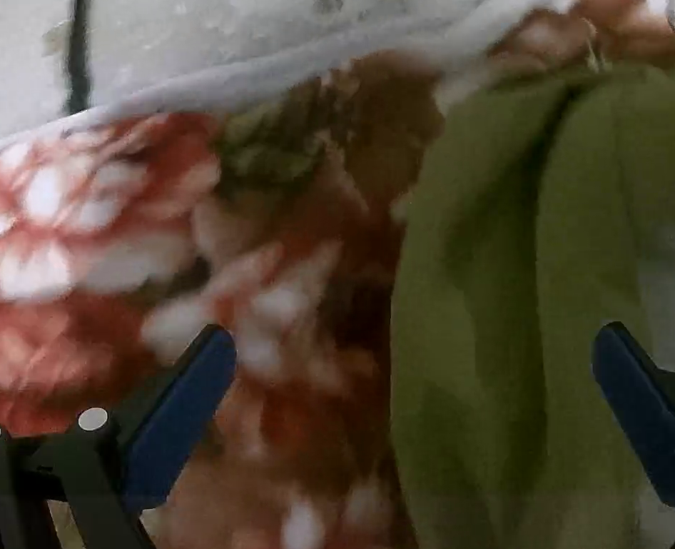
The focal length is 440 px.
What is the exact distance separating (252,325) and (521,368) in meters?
0.10

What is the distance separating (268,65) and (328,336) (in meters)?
0.14

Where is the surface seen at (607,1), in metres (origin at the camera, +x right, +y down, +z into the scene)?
(0.160, -0.163, 0.190)

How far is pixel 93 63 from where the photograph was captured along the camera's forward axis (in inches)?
7.08

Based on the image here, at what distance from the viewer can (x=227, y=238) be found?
0.19 m

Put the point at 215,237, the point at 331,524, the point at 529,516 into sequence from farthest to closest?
the point at 215,237
the point at 331,524
the point at 529,516

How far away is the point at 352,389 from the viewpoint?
17.6 cm

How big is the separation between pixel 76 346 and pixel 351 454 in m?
0.13

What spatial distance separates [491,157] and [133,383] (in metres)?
0.17

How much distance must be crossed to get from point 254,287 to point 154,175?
0.234 ft

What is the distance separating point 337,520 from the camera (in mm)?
158

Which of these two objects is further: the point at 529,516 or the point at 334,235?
the point at 334,235

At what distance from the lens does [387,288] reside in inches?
7.46

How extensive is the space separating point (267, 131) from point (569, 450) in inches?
7.28

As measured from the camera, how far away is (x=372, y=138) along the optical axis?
7.97 inches

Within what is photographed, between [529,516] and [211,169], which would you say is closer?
[529,516]

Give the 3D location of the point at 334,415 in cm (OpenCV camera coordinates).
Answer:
(-0.3, 5.7, 17.2)

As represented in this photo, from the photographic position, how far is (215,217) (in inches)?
7.44

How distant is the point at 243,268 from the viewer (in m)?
0.18

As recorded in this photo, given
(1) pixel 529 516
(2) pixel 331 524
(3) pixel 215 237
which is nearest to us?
(1) pixel 529 516

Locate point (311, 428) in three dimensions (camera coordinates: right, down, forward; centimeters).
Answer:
(-1.2, 6.2, 16.9)

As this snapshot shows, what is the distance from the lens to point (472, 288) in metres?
0.15
